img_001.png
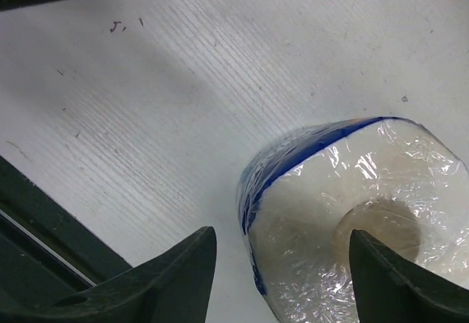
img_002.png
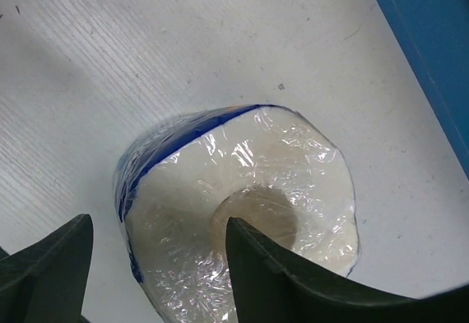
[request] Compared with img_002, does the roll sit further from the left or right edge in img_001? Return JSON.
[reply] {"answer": "left"}
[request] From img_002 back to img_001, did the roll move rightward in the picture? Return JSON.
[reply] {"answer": "yes"}
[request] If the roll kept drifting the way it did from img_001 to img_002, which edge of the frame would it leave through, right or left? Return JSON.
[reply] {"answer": "left"}
